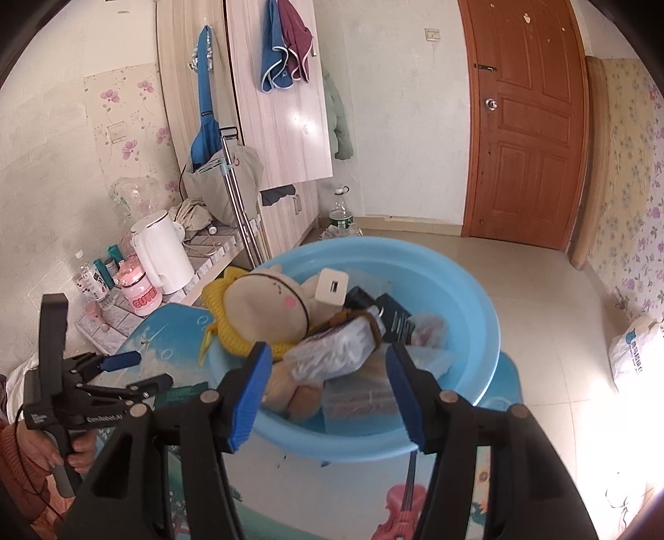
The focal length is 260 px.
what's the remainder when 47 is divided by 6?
The remainder is 5.
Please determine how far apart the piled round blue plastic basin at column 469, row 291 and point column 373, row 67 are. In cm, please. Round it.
distance from the piled round blue plastic basin at column 469, row 291 to point column 373, row 67 is roughly 148 cm
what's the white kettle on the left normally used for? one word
Boiling
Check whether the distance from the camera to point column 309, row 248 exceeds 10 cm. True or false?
true
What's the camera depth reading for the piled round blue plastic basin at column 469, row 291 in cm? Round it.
The estimated depth of the piled round blue plastic basin at column 469, row 291 from the camera is 22 cm.
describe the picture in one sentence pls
A gripper faces a round blue tub filled with a plush toy and plastic-wrapped items, in a room with a brown door, a cabinet and a cluttered shelf, while a person holds another gripper at the left.
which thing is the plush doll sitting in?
The plush doll is in the blue basin.
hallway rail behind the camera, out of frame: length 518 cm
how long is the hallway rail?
518 cm
